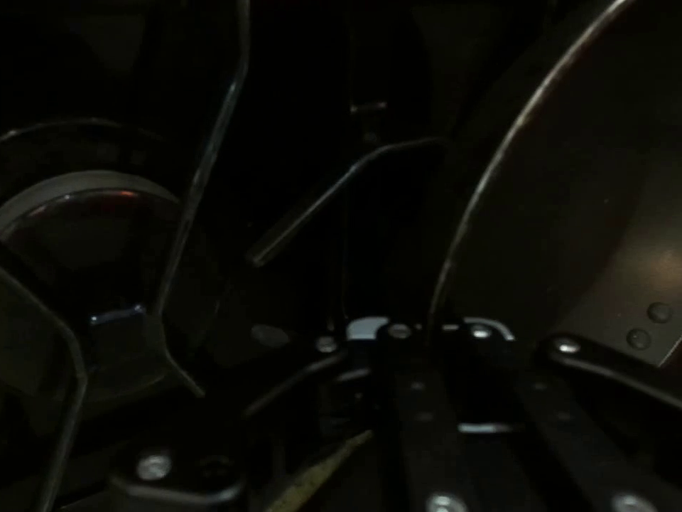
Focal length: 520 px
Check whether the distance from the camera to pixel column 146, row 306 is below 30 cm. Answer yes or no.
Yes

If you measured straight from pixel column 252, row 259 to pixel column 648, row 212 with a ruler, what would you get?
Roughly 15 cm

Using depth, how far is pixel column 677, row 122 from pixel column 635, row 296?
Roughly 7 cm

Camera-to-pixel column 104, row 387 range?
Roughly 20 cm

Estimate, in the real 3D scene, the distance from pixel column 632, row 322 to pixel column 146, row 306.
Roughly 19 cm

Estimate how far from the lens pixel column 632, row 322 is.
Roughly 22 cm

For this image, determine the depth of pixel column 635, row 296.
Roughly 22 cm

